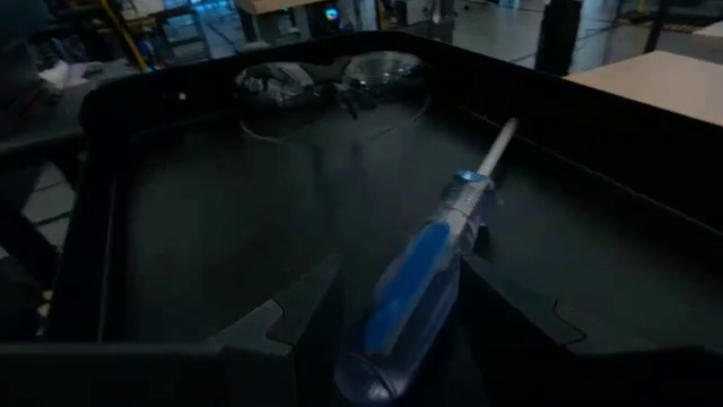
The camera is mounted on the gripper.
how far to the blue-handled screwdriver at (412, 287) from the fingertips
8 mm away.
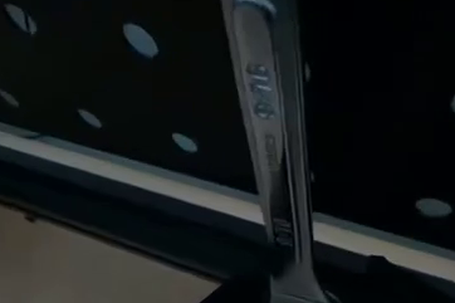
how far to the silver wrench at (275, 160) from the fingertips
44 mm away.
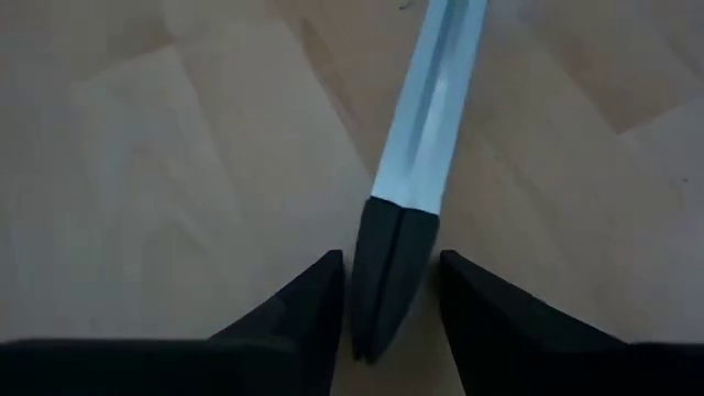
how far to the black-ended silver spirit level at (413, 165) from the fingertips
34 mm away.
